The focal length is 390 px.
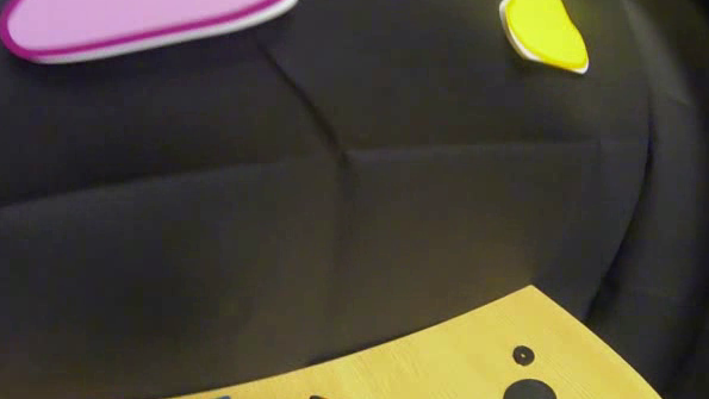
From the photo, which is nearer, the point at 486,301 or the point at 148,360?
the point at 148,360

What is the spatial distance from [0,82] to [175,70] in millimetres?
105

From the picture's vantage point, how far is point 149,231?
21.9 centimetres

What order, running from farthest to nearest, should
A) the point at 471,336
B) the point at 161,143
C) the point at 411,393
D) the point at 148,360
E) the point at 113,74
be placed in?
the point at 471,336, the point at 411,393, the point at 148,360, the point at 161,143, the point at 113,74

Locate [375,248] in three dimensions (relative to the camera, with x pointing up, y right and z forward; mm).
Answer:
(-45, 19, 318)

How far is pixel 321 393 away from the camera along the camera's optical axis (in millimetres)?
310

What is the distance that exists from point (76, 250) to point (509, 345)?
42.5 centimetres

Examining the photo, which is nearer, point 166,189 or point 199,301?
point 166,189

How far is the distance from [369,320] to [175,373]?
7.62 inches

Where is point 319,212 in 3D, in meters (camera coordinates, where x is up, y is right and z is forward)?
(-0.011, -0.025, 0.276)

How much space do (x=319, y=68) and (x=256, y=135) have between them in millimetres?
65

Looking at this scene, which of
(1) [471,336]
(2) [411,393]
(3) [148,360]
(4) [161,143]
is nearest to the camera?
(4) [161,143]

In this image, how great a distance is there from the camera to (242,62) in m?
0.209

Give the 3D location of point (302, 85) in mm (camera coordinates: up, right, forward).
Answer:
(82, -28, 232)

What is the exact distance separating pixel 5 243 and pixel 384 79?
0.945 feet

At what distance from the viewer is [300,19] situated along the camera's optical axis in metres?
0.215

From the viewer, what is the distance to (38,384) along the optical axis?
0.212 m

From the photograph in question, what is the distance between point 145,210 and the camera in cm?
21.2

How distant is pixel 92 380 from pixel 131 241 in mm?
172

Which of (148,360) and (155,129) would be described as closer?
(155,129)

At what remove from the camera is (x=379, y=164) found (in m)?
0.284

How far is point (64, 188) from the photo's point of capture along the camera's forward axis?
0.591 feet

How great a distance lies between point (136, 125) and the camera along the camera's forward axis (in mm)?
191
